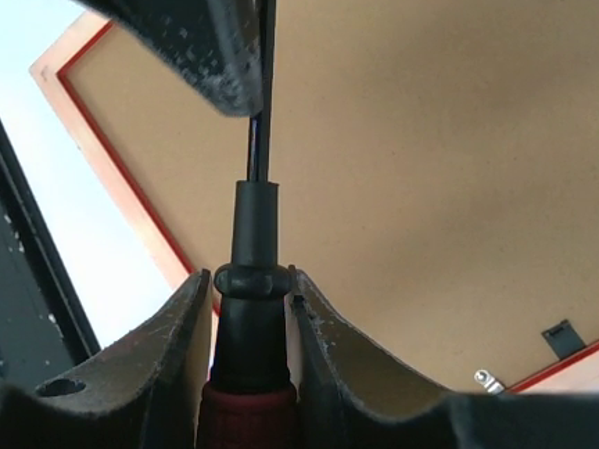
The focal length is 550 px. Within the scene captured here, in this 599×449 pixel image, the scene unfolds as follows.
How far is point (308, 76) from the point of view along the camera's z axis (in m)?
0.31

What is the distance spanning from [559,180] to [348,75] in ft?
0.40

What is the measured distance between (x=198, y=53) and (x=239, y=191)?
3.4cm

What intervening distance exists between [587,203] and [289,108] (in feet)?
0.54

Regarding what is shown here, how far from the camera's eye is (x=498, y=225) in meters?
0.29

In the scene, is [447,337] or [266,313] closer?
[266,313]

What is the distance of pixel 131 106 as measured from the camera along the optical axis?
0.33 m

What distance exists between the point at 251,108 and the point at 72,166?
29.2cm

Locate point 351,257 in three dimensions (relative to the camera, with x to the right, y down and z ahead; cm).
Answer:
(2.9, 1.8, 31.3)

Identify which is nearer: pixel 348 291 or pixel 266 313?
pixel 266 313

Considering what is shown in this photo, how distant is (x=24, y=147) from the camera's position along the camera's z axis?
0.36 metres

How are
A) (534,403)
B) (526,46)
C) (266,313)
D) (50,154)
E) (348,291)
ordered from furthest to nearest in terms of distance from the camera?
(50,154)
(348,291)
(526,46)
(266,313)
(534,403)

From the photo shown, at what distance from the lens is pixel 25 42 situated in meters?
0.35

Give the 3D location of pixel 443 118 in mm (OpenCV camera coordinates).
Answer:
(76, -57, 293)

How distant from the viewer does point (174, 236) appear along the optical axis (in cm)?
33.6

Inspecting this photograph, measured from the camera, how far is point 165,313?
111 mm

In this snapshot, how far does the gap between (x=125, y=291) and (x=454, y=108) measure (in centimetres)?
23.6

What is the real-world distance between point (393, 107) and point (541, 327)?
141 millimetres

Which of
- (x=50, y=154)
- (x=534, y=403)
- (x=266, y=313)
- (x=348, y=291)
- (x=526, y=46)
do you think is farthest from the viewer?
(x=50, y=154)

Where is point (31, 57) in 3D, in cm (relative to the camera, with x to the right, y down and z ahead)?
(-18.3, -11.4, 35.5)

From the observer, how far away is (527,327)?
29.6 cm

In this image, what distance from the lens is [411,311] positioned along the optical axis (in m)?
0.31

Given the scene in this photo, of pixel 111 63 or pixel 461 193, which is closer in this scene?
pixel 461 193
